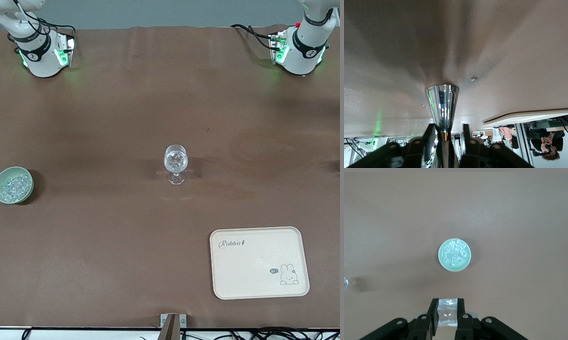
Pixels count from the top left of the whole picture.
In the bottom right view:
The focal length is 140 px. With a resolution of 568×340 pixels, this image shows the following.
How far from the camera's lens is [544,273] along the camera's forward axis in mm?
612

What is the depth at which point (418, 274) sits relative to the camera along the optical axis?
0.630 m

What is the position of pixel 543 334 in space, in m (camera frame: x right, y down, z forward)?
(0.431, 0.387, 0.666)

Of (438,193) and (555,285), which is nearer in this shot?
(438,193)

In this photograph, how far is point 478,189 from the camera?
1.837ft

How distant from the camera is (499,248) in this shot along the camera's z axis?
0.599 metres

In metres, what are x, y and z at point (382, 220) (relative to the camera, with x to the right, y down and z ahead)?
(-0.325, -0.158, 0.593)

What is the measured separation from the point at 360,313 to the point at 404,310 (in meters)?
0.227

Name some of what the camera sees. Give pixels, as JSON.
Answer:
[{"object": "clear cube", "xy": [448, 313]}]

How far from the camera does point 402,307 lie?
66.1 centimetres

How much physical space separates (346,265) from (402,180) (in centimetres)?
47.1

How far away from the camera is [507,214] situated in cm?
57.4

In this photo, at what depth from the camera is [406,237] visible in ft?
1.977

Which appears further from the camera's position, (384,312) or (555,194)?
(384,312)

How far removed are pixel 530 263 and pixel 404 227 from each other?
0.582 meters

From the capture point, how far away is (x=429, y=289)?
2.104 feet

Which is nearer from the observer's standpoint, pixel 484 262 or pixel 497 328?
pixel 497 328

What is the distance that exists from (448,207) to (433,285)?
35.8 cm
